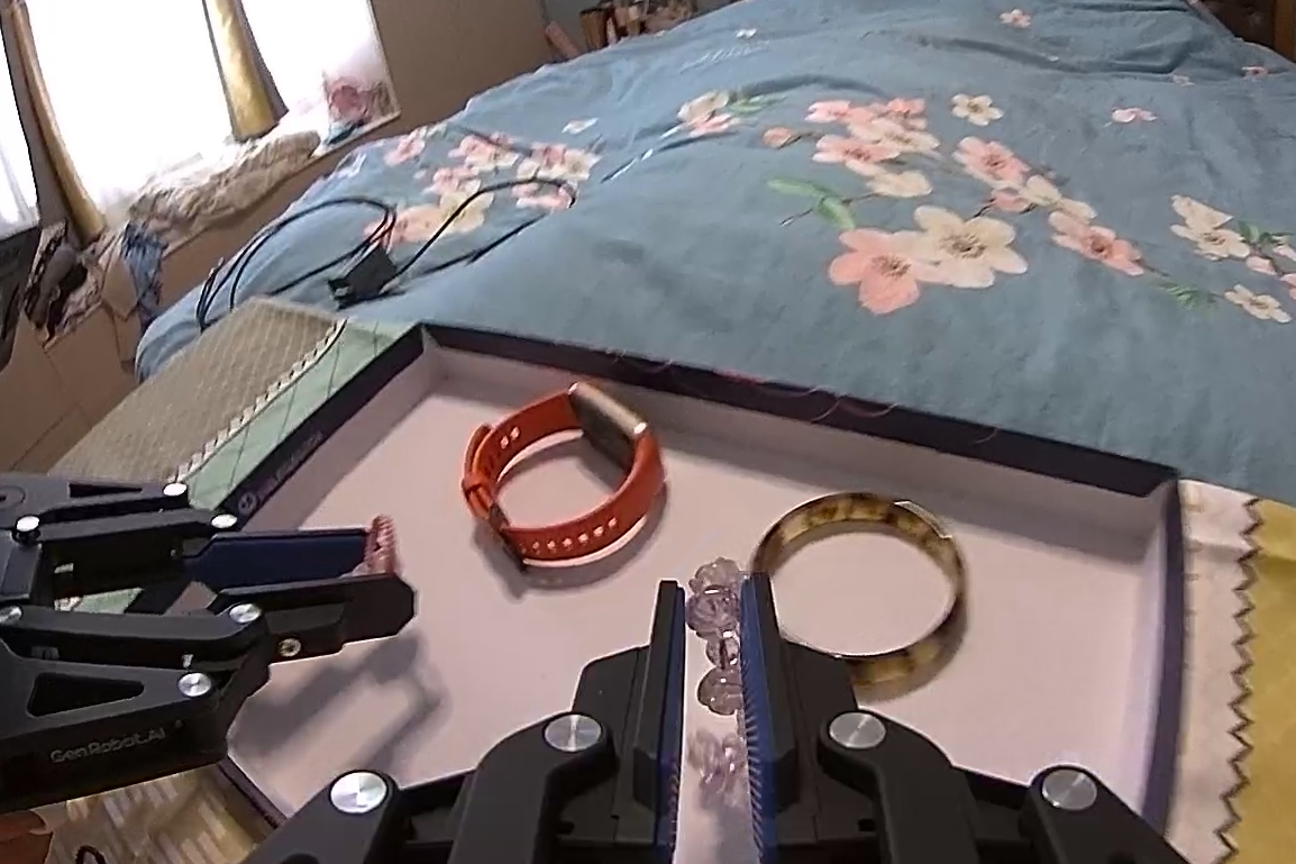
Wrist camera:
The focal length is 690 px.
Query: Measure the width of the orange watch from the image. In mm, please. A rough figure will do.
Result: 61 mm
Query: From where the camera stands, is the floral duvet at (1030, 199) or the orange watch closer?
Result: The orange watch
